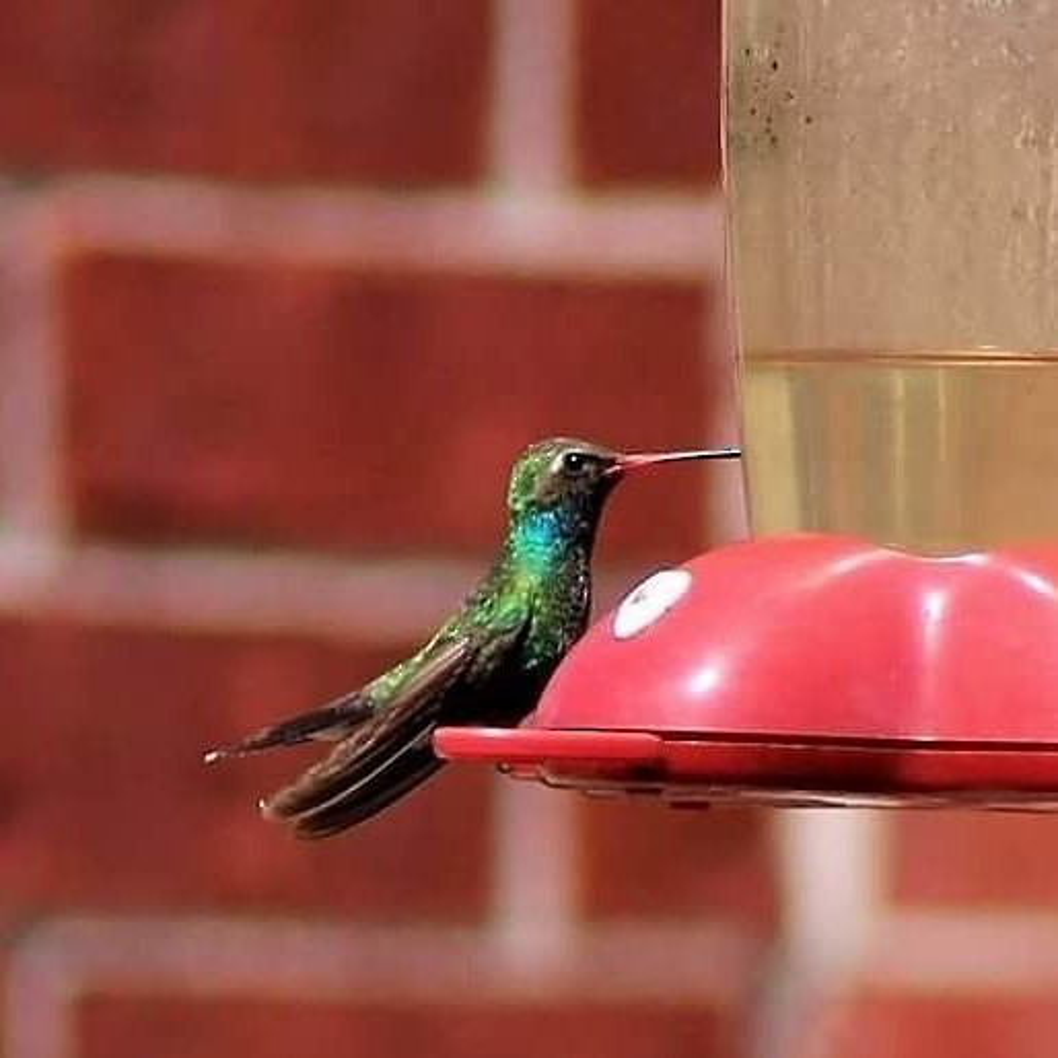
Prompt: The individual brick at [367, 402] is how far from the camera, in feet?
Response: I'd say 5.2 feet.

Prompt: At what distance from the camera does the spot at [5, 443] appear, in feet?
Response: I'd estimate 5.2 feet.

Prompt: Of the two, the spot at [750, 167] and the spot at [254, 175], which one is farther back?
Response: That's the spot at [254, 175].

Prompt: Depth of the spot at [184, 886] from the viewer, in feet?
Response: I'd estimate 5.2 feet.

